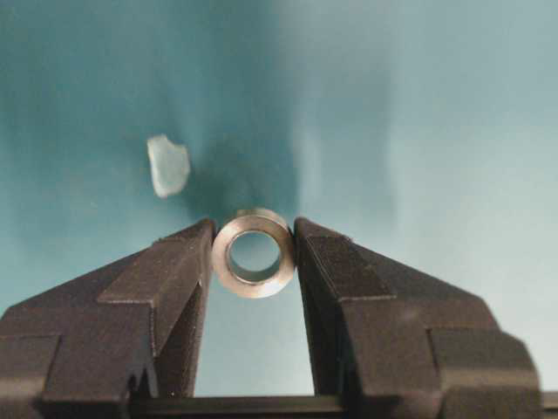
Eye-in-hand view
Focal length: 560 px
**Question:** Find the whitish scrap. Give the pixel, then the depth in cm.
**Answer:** (167, 164), 18 cm

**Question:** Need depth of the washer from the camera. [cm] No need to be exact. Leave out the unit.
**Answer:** 16

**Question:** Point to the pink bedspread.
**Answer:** not in frame

